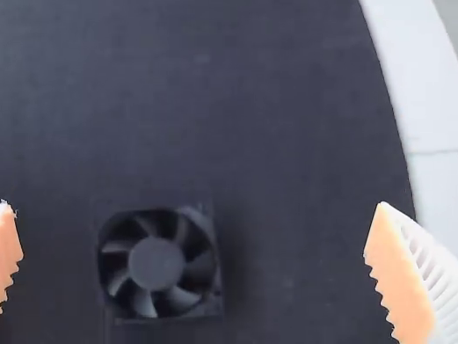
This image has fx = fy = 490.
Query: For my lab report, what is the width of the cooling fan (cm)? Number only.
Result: 9.0
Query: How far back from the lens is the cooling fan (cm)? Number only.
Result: 35.9
